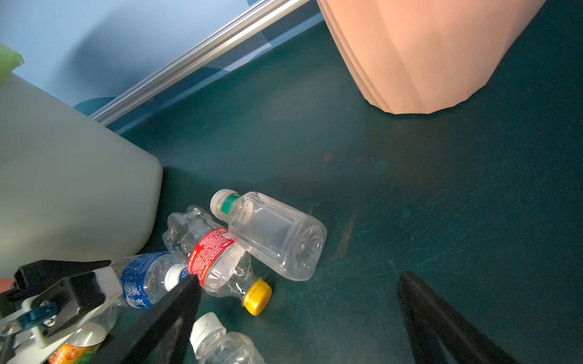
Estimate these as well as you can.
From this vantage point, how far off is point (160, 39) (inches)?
~16.8 inches
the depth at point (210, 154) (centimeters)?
~39.5 centimeters
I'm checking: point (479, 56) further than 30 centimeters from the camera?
No
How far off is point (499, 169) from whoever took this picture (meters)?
~0.189 meters
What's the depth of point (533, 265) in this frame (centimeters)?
~15.6 centimeters
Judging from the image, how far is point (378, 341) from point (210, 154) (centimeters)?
~35.9 centimeters
